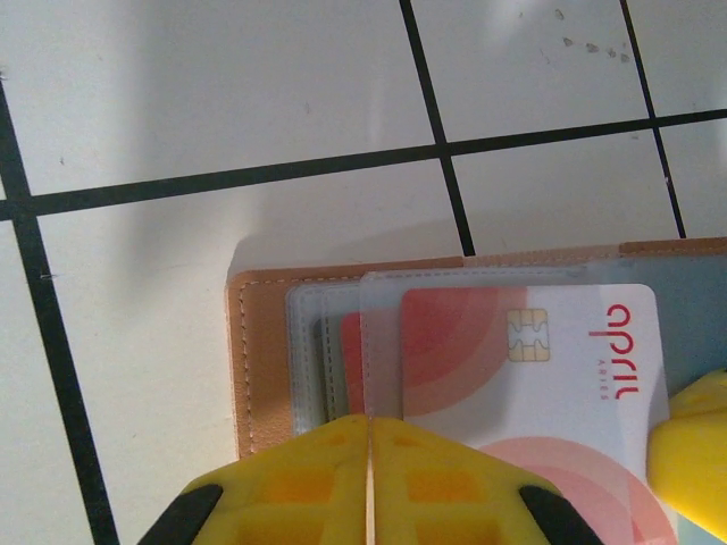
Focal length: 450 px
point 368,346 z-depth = 10 cm.
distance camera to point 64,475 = 8 cm.
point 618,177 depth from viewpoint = 16 cm.
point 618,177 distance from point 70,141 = 16 cm.
